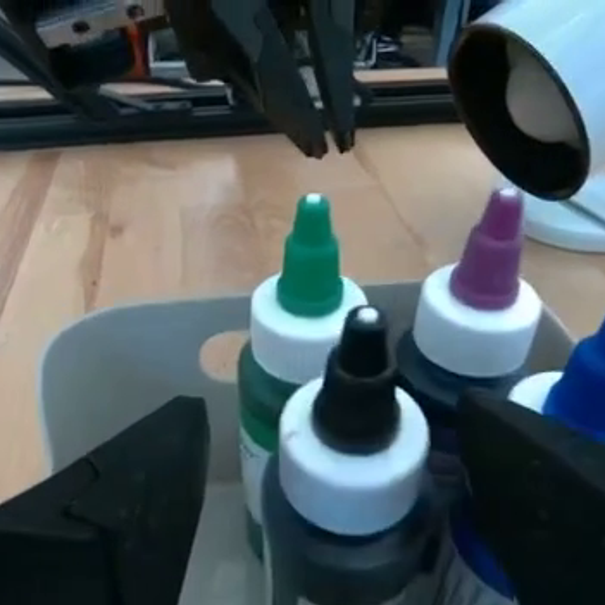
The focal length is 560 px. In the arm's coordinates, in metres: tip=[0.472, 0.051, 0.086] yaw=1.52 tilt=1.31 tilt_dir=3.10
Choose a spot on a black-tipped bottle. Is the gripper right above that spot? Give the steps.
Black-tipped bottle: at (357, 457)
Where the gripper would land: (335, 407)
Offset right in the picture ≈ 0.003 m
Offset up in the picture ≈ -0.017 m
Picture right, in the arm's axes = (cos(yaw), sin(yaw)) = (cos(1.52), sin(1.52)) = (0.051, 0.999)
Picture up, in the arm's axes = (-sin(yaw), cos(yaw)) = (-0.999, 0.051)
Move = offset right × picture right + offset up × picture up = 0.003 × (0.051, 0.999) + (-0.017) × (-0.999, 0.051) = (0.017, 0.002) m
Target = tip + move = (0.472, 0.051) + (0.017, 0.002) = (0.489, 0.053) m
Length of the move = √(0.017² + 0.002²) = 0.017 m
Lined up (within 0.02 m)? 0.017 < 0.02, so yes
